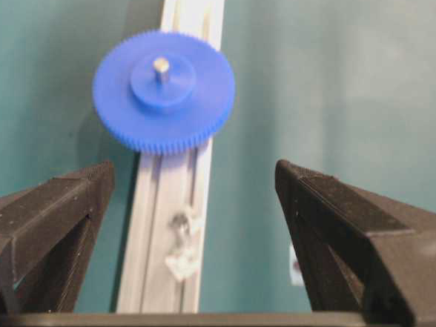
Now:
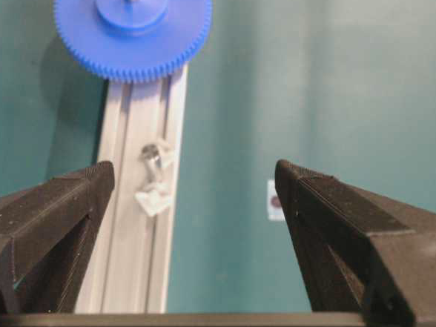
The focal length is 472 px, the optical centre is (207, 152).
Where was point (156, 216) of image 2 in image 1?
[184, 281]
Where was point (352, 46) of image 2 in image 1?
[366, 118]
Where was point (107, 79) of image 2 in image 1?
[139, 151]
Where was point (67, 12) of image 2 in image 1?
[105, 92]
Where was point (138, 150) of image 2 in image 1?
[167, 218]
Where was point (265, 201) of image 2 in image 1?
[288, 266]
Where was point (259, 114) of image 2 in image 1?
hidden
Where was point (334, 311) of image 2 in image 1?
on the gripper
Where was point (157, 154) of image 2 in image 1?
[186, 223]
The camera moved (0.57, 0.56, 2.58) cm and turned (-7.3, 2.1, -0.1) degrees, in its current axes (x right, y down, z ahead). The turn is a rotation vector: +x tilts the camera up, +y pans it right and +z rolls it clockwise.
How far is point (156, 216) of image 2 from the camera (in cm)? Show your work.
In image 1: (184, 281)
Lens distortion: small
With the camera's turn undone = (184, 281) rotated by (7.3, -2.1, 0.1) degrees = (167, 218)
Parallax in x = 167 - 156 = 11 px
Pixels from centre = 167 - 207 = -40 px
Depth = (focal length · move right - pixels from centre · move ahead) / parallax = (472 · 0.57 - (-40) · 2.58) / 11 = (269.04 - (-103.2)) / 11 = 372.24 / 11 = 33.8 cm
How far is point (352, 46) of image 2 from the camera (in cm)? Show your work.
In image 1: (366, 118)
Lens distortion: small
With the camera's turn undone = (366, 118) rotated by (7.3, -2.1, 0.1) degrees = (350, 58)
Parallax in y = 58 - 46 = 12 px
Pixels from centre = 58 - 152 = -94 px
Depth = (focal length · move down - pixels from centre · move ahead) / parallax = (472 · 0.56 - (-94) · 2.58) / 12 = (264.32 - (-242.52)) / 12 = 506.84 / 12 = 42.2 cm
